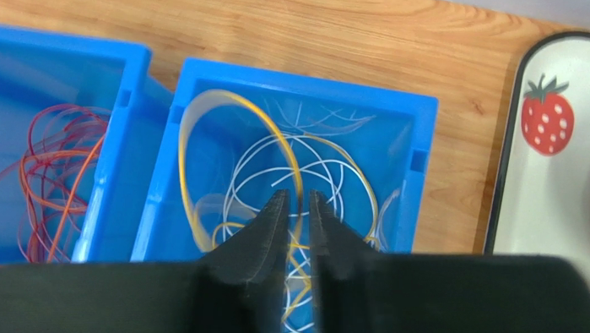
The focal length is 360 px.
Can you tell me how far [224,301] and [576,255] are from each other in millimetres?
318

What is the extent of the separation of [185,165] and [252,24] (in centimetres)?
17.8

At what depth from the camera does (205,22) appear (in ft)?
1.14

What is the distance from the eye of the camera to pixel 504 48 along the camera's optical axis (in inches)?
11.92

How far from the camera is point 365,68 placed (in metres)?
0.32

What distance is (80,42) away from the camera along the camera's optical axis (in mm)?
234

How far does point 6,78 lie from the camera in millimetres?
284

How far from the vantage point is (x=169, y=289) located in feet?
0.11

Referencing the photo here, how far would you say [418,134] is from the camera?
0.19 meters

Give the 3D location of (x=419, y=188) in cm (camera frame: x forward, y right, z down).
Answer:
(19.2, 6.6, 1.1)

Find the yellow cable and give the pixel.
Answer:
[230, 95]

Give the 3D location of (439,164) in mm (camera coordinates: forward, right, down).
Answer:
(299, 120, -2)

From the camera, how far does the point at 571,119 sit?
28.3 cm

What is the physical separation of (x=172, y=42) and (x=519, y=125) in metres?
0.32

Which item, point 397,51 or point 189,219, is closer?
point 189,219

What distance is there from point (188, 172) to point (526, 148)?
0.849ft

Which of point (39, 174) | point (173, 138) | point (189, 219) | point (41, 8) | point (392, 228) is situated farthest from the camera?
point (41, 8)

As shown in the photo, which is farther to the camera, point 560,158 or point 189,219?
point 560,158
